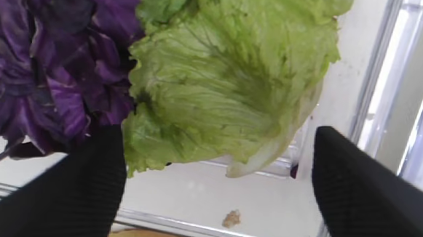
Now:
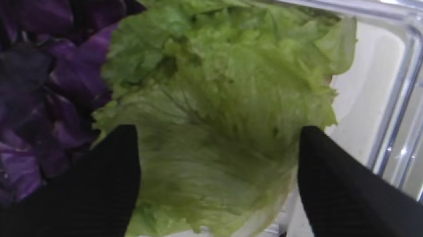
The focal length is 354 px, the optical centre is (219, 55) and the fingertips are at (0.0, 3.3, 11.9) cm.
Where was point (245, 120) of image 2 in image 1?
[258, 49]
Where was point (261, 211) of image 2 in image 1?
[275, 140]
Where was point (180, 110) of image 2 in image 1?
[203, 45]
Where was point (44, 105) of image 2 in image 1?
[87, 44]
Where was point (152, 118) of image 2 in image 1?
[179, 52]
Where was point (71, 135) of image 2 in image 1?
[110, 71]
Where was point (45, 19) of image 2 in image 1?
out of view
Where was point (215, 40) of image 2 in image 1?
out of view
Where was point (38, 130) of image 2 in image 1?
[83, 68]
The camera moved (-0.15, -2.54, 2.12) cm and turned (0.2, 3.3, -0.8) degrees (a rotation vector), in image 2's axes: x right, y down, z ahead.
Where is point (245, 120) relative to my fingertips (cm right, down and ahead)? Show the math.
Match in image 1: (258, 49)
Lens distortion: small
With the camera's turn undone = (258, 49) rotated by (-0.2, -3.3, 0.8) degrees = (238, 51)
Shift in y = 51 - 120 = -69 px
Pixels from centre = 51 - 55 = -4 px
Depth = (focal length * move down - pixels from centre * move ahead) / shift = (354 * (-2.54) - (-4) * 2.12) / (-69) = (-899.16 - (-8.48)) / (-69) = -890.68 / (-69) = 12.9 cm
Right of the camera = (x - centre x) * depth / focal length = (245 - 219) * 12.9 / 354 = 0.9 cm
Down from the camera = (y - centre y) * depth / focal length = (120 - 55) * 12.9 / 354 = 2.4 cm
From the fingertips = (right, down, depth) - fingertips = (0.9, 2.4, 12.9) - (0.0, 3.3, 11.9) = (0.9, -0.9, 1.0) cm
Would the fingertips close on that exact spot? maybe
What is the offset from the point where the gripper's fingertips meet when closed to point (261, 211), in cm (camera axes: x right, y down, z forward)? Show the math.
Match in image 1: (275, 140)
Lens distortion: small
With the camera's turn undone = (275, 140) rotated by (-0.2, -3.3, 0.8) degrees = (253, 141)
Shift in y = 141 - 211 = -70 px
Pixels from centre = 141 - 55 = 86 px
Depth = (focal length * move down - pixels from centre * move ahead) / shift = (354 * (-2.54) - 86 * 2.12) / (-70) = (-899.16 - 182.32) / (-70) = -1081.48 / (-70) = 15.4 cm
Right of the camera = (x - centre x) * depth / focal length = (261 - 219) * 15.4 / 354 = 1.8 cm
Down from the camera = (y - centre y) * depth / focal length = (211 - 55) * 15.4 / 354 = 6.8 cm
From the fingertips = (right, down, depth) - fingertips = (1.8, 6.8, 15.4) - (0.0, 3.3, 11.9) = (1.8, 3.5, 3.5) cm
Would the fingertips close on that exact spot? no
